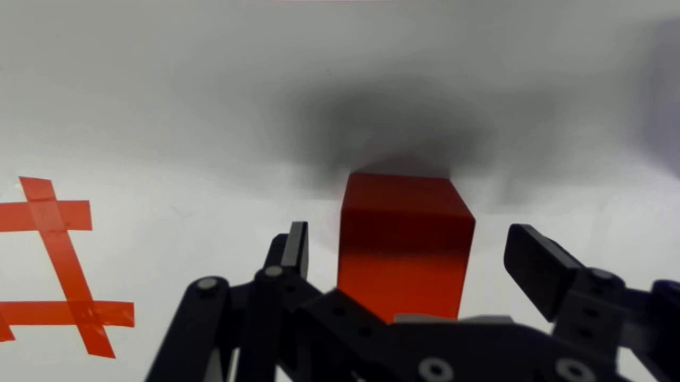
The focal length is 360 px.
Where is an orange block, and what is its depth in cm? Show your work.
Pixel: (405, 249)
Edge pixels: (339, 244), (469, 253)
Apparent size = √((469 - 339)² + (253 - 244)²) = 130 px
True size ≈ 4.9 cm
Depth = focal length · true size / apparent size = 360 · 4.9 / 130 = 13.6 cm
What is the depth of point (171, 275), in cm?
21.3
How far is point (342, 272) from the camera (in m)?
0.144
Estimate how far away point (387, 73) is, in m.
0.166
